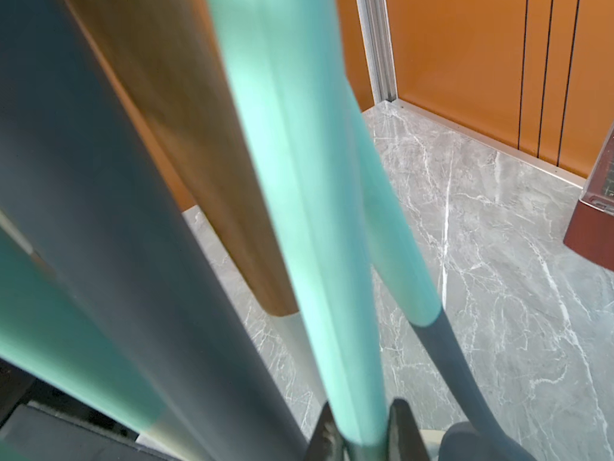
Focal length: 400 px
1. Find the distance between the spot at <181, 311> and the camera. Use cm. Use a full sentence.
The spot at <181, 311> is at a depth of 7.6cm.
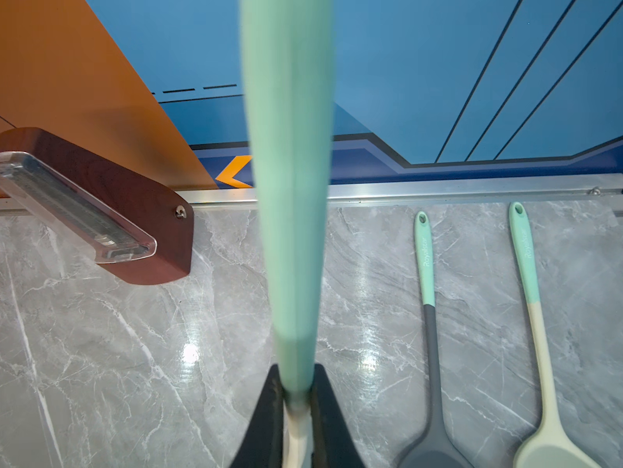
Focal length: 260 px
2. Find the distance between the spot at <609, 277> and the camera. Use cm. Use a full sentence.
The spot at <609, 277> is at a depth of 30.7cm.
